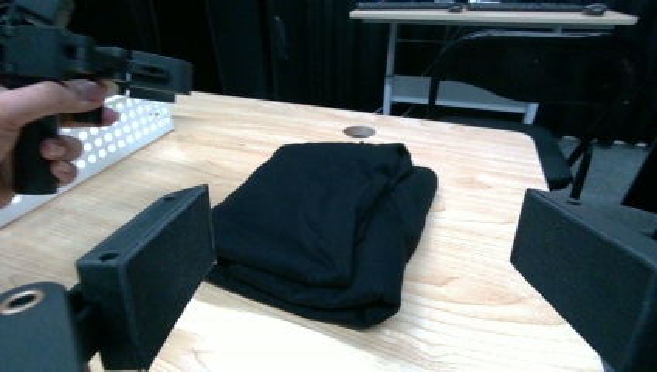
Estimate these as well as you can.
Q: What is the depth value of the white basket?
A: 58 mm
B: 472 mm
C: 117 mm
D: 235 mm
A: B
Q: Let's figure out how wide the black garment at 319,220 is.
A: 238 mm
B: 169 mm
A: B
Q: Next, the distance between the white basket at 144,123 and the black garment at 319,220.
A: 335 mm
B: 579 mm
A: A
